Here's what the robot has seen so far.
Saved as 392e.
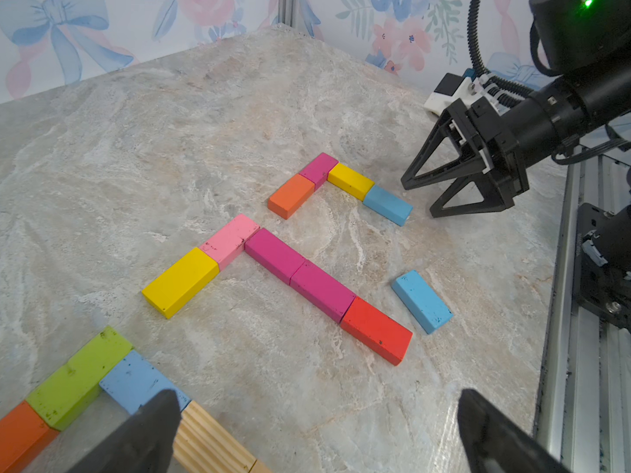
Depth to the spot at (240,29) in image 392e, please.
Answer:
Somewhere near 67.3 centimetres.
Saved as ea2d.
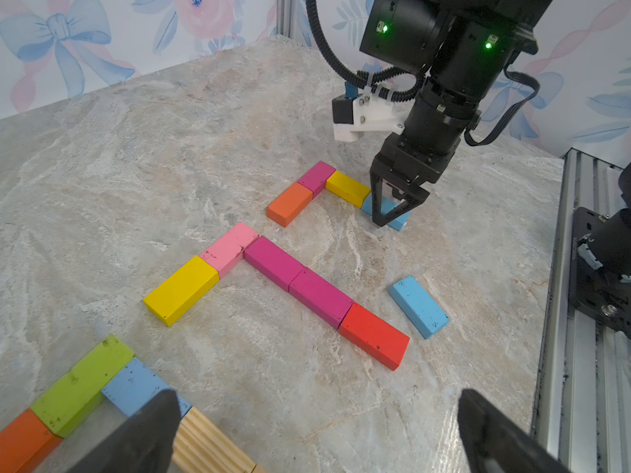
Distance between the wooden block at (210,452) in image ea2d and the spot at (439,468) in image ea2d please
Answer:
It comes to 17.1 centimetres.
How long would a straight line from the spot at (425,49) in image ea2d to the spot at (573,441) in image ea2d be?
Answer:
It comes to 33.7 centimetres.
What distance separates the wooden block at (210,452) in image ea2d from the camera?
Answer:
That's 20.2 centimetres.
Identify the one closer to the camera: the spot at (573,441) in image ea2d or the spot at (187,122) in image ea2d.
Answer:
It's the spot at (573,441) in image ea2d.
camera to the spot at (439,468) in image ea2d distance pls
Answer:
22.4 centimetres, roughly.
